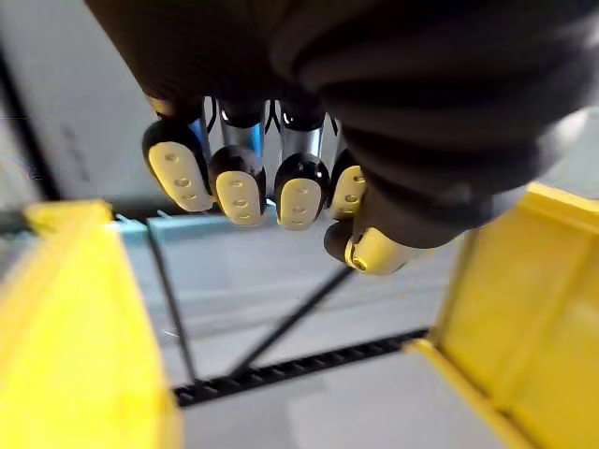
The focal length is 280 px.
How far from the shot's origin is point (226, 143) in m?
0.129

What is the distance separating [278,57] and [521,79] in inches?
1.72

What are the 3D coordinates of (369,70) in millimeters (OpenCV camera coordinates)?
(11, -28, 49)

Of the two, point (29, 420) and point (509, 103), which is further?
point (29, 420)

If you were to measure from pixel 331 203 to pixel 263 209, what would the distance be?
0.110 feet

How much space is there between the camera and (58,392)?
0.391ft

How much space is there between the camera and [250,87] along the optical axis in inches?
3.07

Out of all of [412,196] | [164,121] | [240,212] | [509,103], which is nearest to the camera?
[509,103]

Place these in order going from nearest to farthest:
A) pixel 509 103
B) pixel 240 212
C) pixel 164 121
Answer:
pixel 509 103, pixel 164 121, pixel 240 212

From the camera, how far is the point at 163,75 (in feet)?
0.235

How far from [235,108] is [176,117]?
23 millimetres

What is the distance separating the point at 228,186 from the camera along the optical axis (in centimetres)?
11.0

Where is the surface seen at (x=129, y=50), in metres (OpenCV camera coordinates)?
(-0.041, -0.042, 0.065)

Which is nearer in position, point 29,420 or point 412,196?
point 412,196

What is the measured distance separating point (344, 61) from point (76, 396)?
178mm

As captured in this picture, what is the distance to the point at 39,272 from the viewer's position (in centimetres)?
13.4

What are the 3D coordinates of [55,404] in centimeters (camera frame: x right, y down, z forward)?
(-10.3, 7.0, 11.6)

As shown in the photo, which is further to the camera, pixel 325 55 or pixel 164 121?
pixel 164 121

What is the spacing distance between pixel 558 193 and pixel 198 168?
0.270m

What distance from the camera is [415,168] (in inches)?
2.32

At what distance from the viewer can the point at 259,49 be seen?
0.065m

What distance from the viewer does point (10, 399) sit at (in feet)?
0.299
